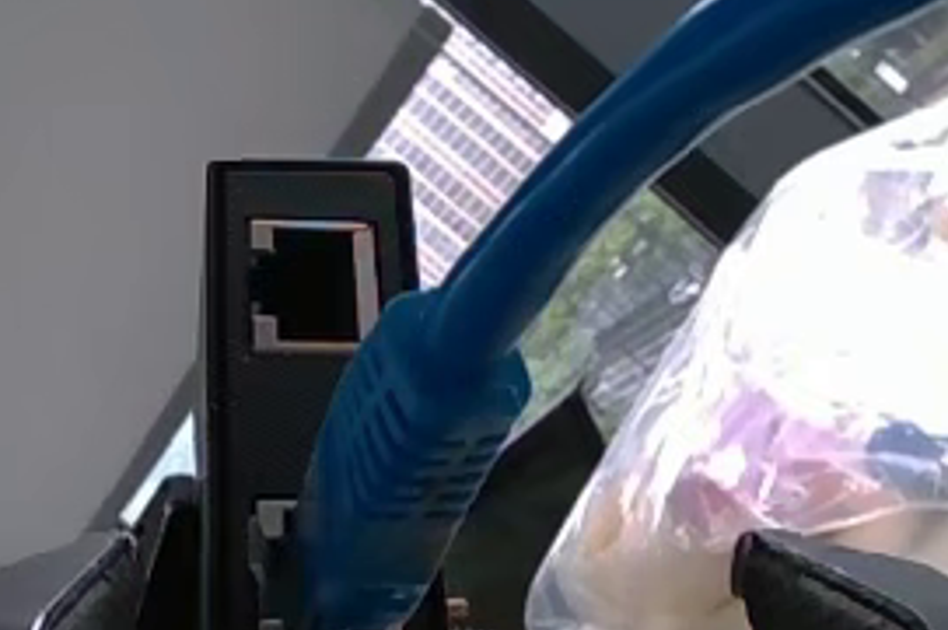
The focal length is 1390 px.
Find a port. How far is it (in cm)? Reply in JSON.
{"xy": [309, 285], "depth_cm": 12.6}
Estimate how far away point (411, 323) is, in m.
0.080
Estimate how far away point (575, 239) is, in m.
0.071
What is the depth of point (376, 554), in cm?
9.6
